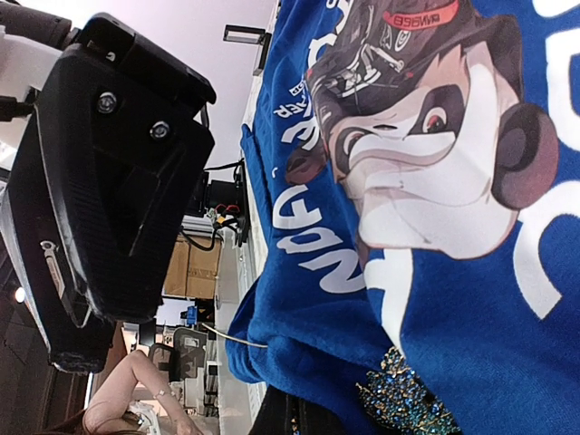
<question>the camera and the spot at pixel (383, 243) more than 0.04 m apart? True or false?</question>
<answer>true</answer>
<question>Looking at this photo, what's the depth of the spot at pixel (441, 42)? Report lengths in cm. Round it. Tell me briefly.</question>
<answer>The depth of the spot at pixel (441, 42) is 9 cm.</answer>
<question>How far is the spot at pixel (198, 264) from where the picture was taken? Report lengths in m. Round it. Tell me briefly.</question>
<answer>The distance between the lens and the spot at pixel (198, 264) is 0.93 m.</answer>
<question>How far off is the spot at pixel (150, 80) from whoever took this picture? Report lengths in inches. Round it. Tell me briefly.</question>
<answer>Along the camera's viewing axis, the spot at pixel (150, 80) is 4 in out.</answer>
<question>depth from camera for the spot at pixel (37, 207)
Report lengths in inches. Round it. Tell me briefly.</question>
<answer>In this image, the depth of the spot at pixel (37, 207) is roughly 3 in.</answer>
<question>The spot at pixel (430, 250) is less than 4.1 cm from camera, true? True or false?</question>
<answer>false</answer>
